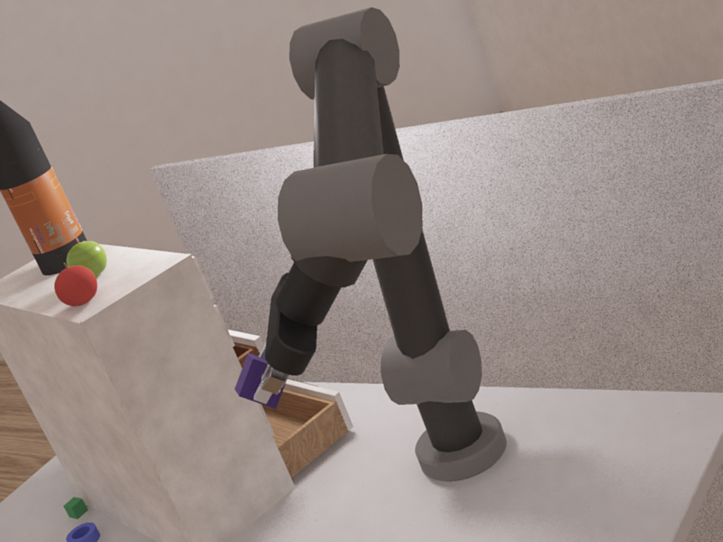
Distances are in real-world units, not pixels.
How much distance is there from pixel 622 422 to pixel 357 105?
66.6 cm

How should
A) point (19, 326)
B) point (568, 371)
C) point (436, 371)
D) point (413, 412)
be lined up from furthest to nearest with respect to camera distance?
point (568, 371) > point (413, 412) > point (19, 326) > point (436, 371)

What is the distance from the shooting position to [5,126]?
167.3 cm

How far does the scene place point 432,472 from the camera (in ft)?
5.368

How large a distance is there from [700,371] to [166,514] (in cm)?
94.9

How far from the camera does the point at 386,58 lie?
148.7 centimetres

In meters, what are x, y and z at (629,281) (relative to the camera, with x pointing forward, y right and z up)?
(1.900, 0.467, -0.019)

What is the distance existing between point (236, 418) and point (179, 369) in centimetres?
13.4

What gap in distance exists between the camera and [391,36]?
59.24 inches

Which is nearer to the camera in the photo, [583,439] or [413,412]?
[583,439]

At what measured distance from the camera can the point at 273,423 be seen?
1961 millimetres

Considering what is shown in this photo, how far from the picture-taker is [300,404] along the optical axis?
1908mm

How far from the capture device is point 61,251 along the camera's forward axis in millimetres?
1743

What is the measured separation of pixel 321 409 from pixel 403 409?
0.140 metres

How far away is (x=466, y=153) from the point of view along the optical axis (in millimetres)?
1945

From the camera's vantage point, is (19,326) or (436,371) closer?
(436,371)

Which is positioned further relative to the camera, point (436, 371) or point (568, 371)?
point (568, 371)

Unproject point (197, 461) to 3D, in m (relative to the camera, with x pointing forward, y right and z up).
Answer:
(1.640, -0.247, -0.286)

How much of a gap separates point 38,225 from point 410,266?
61.2 cm

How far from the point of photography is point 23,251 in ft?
15.489

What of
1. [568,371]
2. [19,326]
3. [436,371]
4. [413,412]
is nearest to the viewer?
[436,371]

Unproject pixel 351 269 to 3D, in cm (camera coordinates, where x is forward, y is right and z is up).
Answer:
(114.3, -1.1, 0.2)

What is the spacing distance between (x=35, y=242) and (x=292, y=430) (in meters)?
0.544
